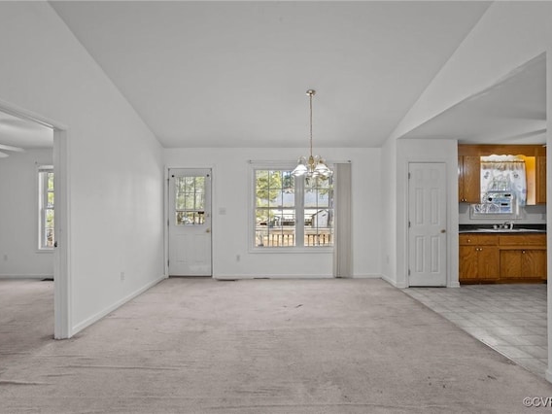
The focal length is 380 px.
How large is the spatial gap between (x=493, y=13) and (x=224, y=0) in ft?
7.88

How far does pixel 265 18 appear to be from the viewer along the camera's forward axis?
366cm

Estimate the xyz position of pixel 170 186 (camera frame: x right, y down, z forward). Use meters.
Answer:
(-1.94, -0.38, 6.94)

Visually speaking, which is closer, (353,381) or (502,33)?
(353,381)

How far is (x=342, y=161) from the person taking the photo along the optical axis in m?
6.82

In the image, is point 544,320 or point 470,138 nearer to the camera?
point 544,320

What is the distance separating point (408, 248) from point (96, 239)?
177 inches

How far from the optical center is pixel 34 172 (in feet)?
23.1

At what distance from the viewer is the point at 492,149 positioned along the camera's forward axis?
6.46m

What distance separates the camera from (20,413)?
2296 mm

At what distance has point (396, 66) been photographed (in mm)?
4371

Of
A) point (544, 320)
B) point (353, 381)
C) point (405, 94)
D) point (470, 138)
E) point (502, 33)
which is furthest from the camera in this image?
point (470, 138)

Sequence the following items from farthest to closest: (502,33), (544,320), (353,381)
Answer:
(544,320) → (502,33) → (353,381)

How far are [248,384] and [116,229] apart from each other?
9.70ft

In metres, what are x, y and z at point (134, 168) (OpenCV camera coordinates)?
(-2.04, -0.55, 5.45)

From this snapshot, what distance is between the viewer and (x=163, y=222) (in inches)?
270

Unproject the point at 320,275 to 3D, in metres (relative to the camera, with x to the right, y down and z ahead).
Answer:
(0.80, 1.24, 6.85)

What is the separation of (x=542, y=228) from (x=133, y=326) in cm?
698

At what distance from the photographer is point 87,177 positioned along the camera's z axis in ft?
13.4

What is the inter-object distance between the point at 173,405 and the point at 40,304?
141 inches

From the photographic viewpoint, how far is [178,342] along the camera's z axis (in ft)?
11.5

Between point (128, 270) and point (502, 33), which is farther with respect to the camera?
point (128, 270)

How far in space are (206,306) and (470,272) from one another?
4252 mm
